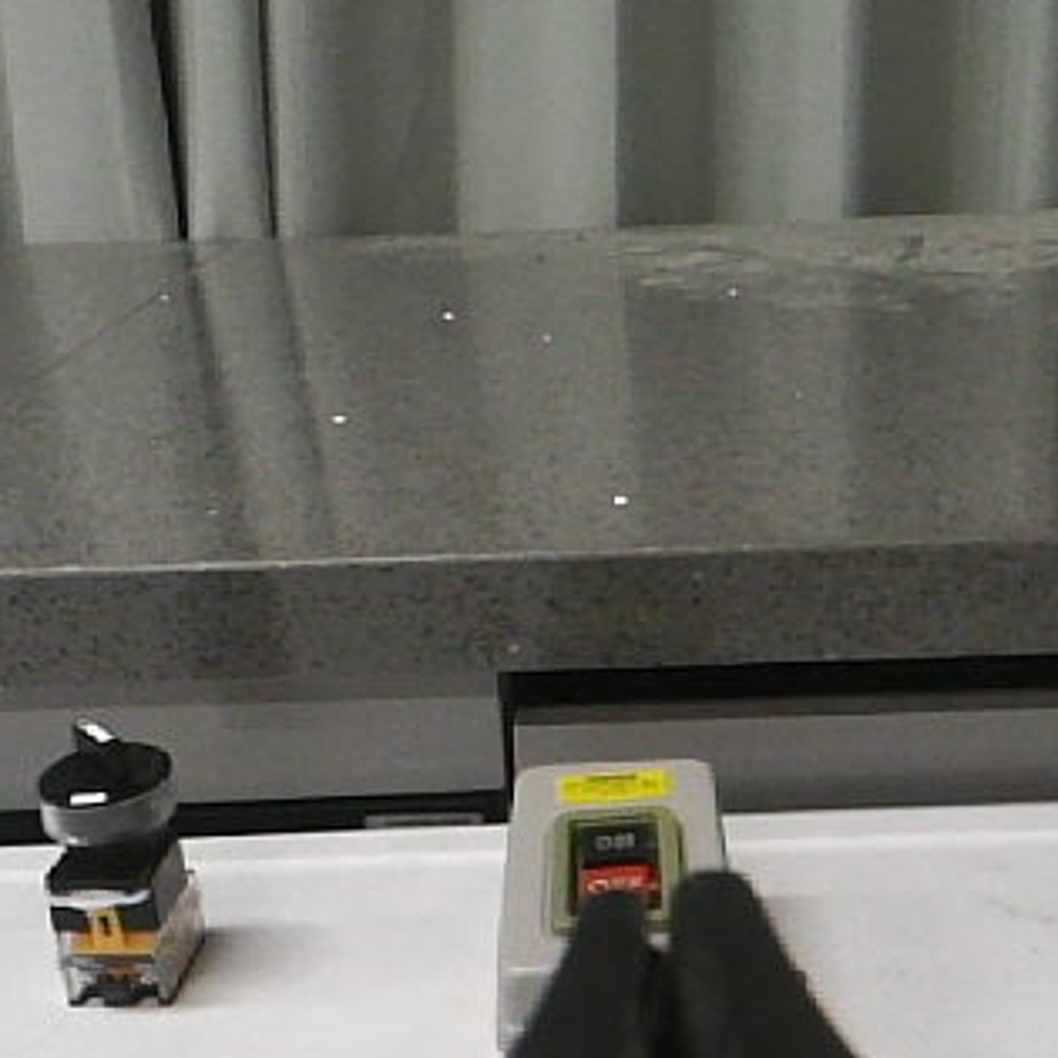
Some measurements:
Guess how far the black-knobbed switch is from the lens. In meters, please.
The depth is 0.442m.
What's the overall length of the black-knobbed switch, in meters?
My estimate is 0.077m.
